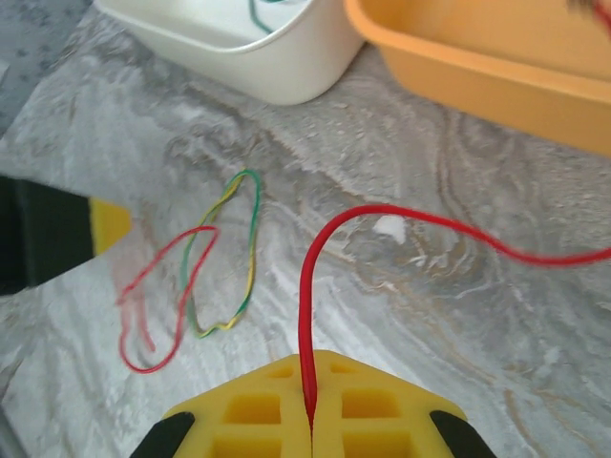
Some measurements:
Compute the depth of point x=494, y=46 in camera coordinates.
By my estimate, point x=494, y=46 is 23.4 cm from the camera.

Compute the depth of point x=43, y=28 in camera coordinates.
By my estimate, point x=43, y=28 is 52.5 cm from the camera.

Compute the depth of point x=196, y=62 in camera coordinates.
By my estimate, point x=196, y=62 is 29.3 cm from the camera.

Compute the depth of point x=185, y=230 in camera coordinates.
By my estimate, point x=185, y=230 is 29.9 cm from the camera.

